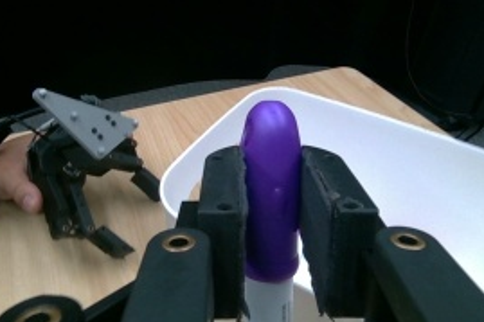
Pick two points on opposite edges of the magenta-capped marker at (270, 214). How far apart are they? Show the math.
Real size: about 4.9 cm
Edge pixels: (270, 101), (270, 281)
Size in the image = 281 - 101 = 180 px
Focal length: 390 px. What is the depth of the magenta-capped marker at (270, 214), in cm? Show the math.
Distance from the camera = focal length * real size / size in the image = 390 * 4.9 / 180 = 10.6 cm
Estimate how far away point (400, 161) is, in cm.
33.8
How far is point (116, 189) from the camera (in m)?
0.448
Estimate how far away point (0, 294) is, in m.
0.341
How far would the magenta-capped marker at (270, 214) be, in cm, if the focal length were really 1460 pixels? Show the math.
Distance from the camera = focal length * real size / size in the image = 1460 * 4.9 / 180 = 39.7 cm
